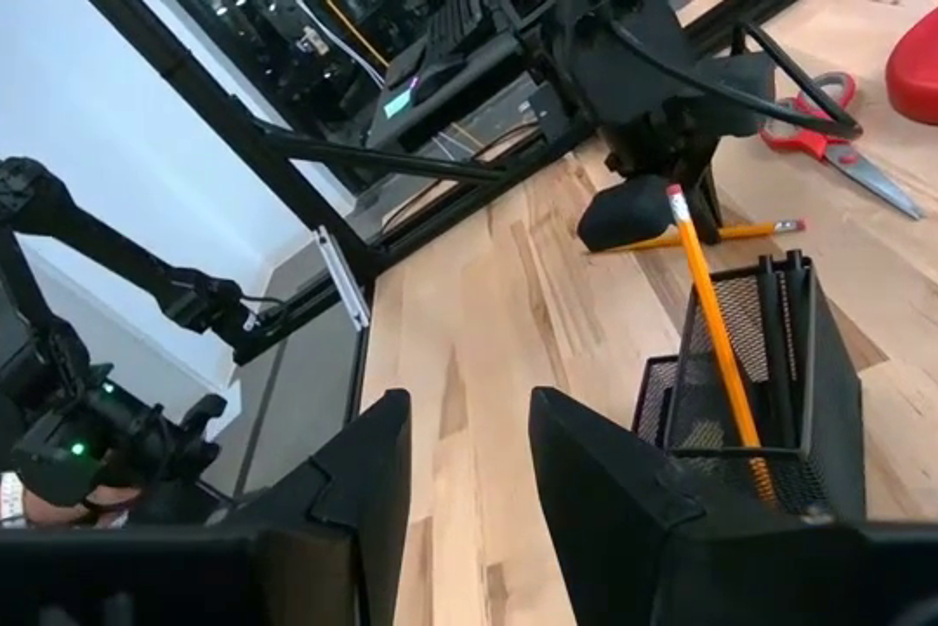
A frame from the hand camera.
**Question:** If I wanted my jaws lined up with the pencil at pixel x=697, y=261, how far would I slide sideways in millimetres?
**Answer:** 127 millimetres right

**Question:** Give the distance from the end effector fingertips to the red-handled scissors. Give it in millimetres.
**Answer:** 416 millimetres

**Question:** distance left right from fingers to the organizer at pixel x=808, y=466 in millimetres?
**Answer:** 133 millimetres right

**Question:** How big a vertical shift, in the gripper frame, aims the gripper at the organizer in millimetres?
**Answer:** 71 millimetres down

**Question:** how far is the organizer in front of gripper along the direction its pointing
Give it in millimetres.
**Answer:** 80 millimetres

